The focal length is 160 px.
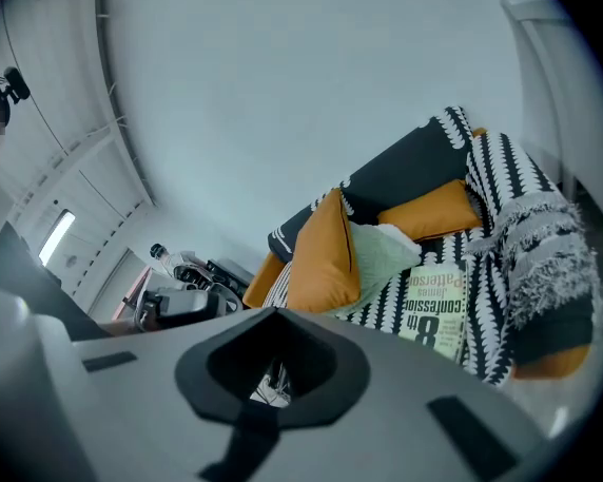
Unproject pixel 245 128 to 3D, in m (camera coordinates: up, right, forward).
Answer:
(0.580, -0.278, 0.674)

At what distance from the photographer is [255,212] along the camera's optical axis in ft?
4.187

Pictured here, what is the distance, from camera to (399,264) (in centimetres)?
45.7

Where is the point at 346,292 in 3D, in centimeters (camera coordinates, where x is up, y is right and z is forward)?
(-13.6, 11.9, 41.2)

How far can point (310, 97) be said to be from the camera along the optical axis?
47.9 centimetres

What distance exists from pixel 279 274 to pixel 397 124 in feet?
4.274

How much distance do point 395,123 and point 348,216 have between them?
0.458 meters

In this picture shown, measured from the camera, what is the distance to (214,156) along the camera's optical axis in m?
0.910

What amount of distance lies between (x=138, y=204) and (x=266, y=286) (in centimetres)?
297.3

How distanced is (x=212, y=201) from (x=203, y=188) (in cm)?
17.4

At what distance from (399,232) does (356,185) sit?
10.95 inches

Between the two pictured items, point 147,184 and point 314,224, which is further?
point 147,184

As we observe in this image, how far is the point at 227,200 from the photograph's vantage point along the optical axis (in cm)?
129.0

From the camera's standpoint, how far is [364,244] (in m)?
0.539

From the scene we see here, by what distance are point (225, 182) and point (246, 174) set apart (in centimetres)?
27.6

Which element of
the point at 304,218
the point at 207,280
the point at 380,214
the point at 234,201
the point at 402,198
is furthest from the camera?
the point at 207,280

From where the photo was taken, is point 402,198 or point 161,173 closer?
point 402,198

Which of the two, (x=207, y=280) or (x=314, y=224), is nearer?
(x=314, y=224)

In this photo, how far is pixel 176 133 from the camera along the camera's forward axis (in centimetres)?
81.5

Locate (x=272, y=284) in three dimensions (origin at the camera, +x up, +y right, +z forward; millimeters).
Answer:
(-404, -264, 1442)

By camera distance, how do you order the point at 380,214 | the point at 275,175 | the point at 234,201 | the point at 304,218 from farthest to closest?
the point at 234,201, the point at 304,218, the point at 275,175, the point at 380,214

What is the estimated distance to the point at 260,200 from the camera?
112.4 centimetres

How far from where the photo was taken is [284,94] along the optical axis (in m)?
0.491
